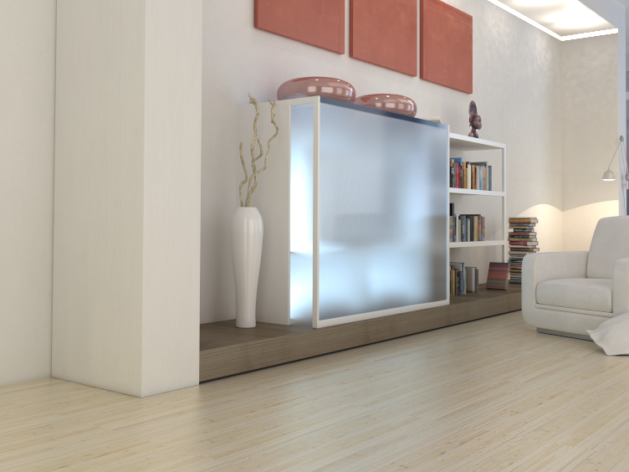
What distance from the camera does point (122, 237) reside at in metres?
3.48

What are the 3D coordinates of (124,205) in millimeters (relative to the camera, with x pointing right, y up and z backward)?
(-889, 143, -3467)

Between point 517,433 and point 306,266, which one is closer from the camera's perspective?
point 517,433

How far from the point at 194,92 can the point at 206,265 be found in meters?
1.38

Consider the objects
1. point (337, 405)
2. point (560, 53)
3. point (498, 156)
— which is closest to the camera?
point (337, 405)

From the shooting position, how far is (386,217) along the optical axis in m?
5.05

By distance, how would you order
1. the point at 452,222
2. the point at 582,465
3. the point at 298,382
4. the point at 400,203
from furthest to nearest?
the point at 452,222 > the point at 400,203 > the point at 298,382 > the point at 582,465

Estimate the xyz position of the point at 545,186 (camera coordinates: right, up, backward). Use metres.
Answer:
(2.87, 0.62, -9.17)

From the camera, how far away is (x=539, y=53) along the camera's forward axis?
9000mm

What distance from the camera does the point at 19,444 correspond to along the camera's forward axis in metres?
2.69

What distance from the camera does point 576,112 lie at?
373 inches

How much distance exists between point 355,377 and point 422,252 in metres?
1.80

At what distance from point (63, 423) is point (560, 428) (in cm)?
195

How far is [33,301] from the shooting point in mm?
3756

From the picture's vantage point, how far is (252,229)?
441cm

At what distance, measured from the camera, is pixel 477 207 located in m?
7.67

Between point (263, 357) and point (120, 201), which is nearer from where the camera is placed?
point (120, 201)

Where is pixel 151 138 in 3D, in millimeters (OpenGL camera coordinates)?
(-750, 450, -3408)

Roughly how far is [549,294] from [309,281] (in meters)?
1.89

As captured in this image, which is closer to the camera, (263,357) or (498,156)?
(263,357)

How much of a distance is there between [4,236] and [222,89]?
5.67ft

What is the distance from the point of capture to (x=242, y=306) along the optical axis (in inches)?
175

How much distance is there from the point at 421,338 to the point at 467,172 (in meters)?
2.05
